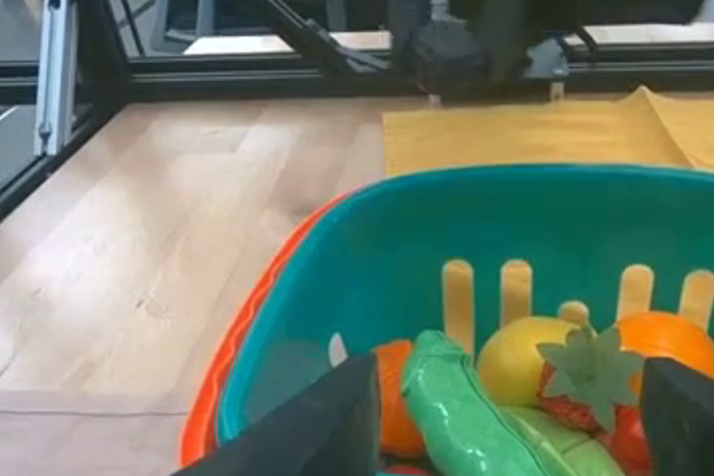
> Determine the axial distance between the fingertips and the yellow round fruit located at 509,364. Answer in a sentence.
Counting only the direction the gripper points, the yellow round fruit located at 509,364 is ahead of the jaw tips by 14.7 centimetres.
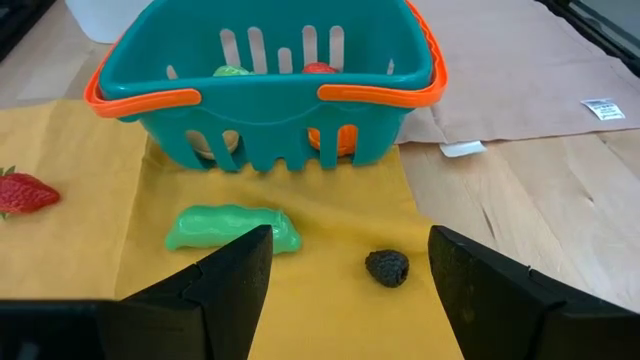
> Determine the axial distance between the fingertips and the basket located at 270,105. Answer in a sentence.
Counting only the direction the gripper points, the basket located at 270,105 is ahead of the jaw tips by 9.4 centimetres.
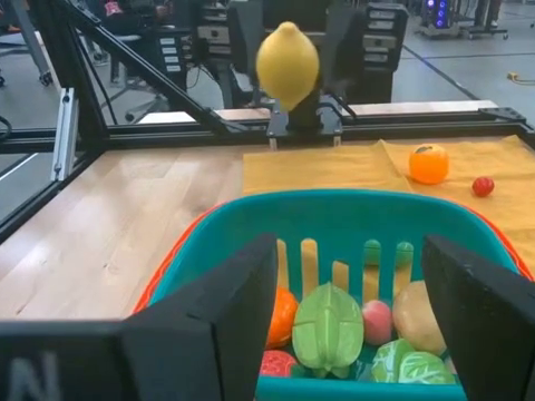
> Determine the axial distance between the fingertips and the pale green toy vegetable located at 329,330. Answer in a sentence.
Counting only the direction the gripper points, the pale green toy vegetable located at 329,330 is ahead of the jaw tips by 10.6 centimetres.
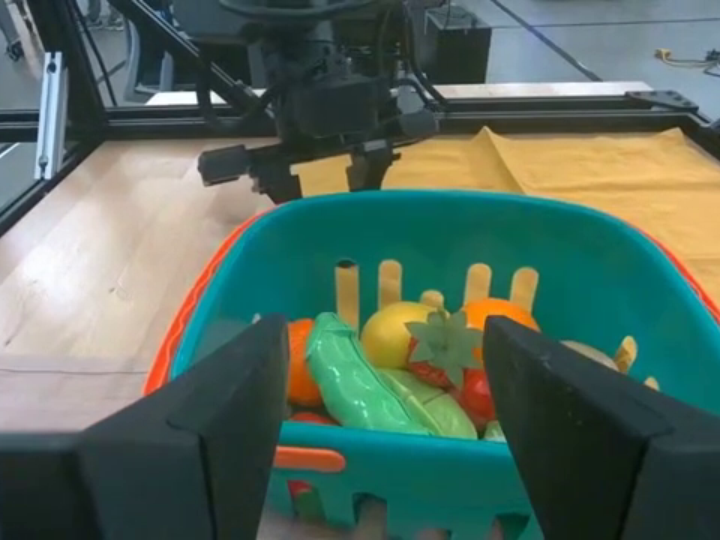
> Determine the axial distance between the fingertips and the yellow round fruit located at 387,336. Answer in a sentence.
Counting only the direction the gripper points, the yellow round fruit located at 387,336 is ahead of the jaw tips by 14.2 centimetres.
